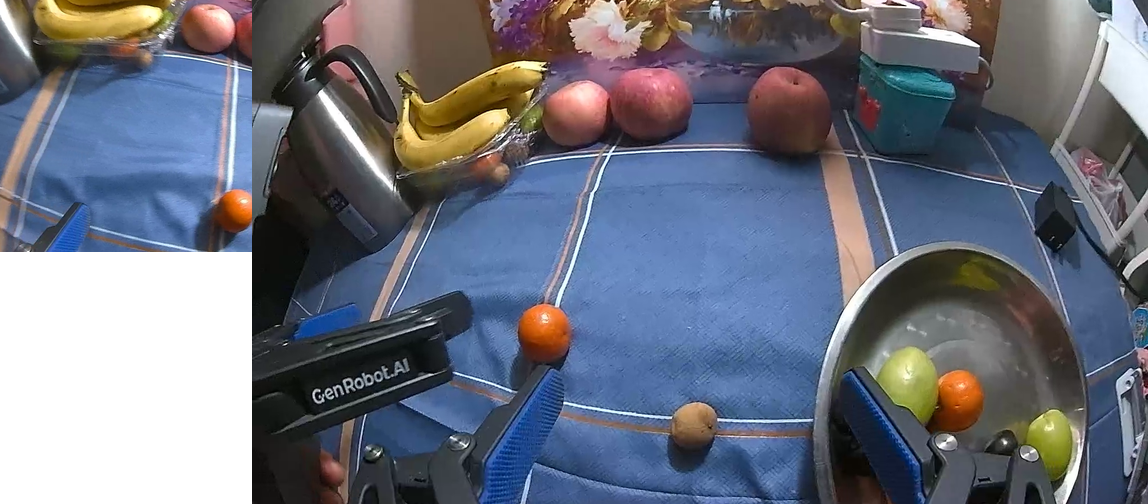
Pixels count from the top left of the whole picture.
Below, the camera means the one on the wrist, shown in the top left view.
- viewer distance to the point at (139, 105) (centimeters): 23
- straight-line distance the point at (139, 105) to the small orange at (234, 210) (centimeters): 15
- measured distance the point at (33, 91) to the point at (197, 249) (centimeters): 27
